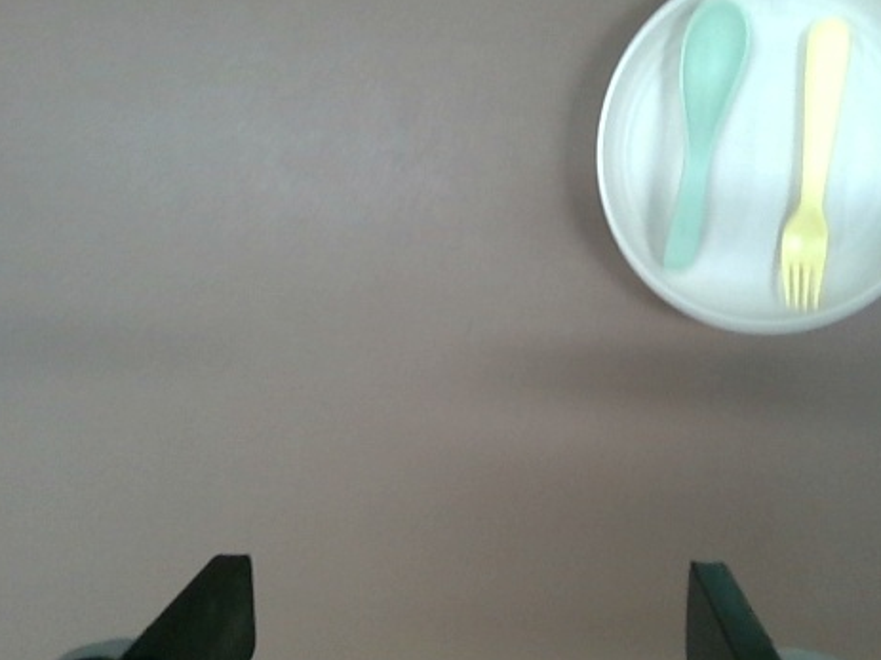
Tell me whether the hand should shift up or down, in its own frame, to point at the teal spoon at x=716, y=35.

up

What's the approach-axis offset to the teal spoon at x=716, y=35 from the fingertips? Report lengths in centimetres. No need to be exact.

26 centimetres

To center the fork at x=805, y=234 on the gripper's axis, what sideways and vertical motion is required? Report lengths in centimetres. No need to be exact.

right by 18 centimetres / up by 9 centimetres

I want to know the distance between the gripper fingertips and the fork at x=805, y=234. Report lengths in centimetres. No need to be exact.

34 centimetres

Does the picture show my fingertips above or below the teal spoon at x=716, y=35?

below

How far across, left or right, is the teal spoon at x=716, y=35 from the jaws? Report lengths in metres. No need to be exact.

right by 0.12 metres

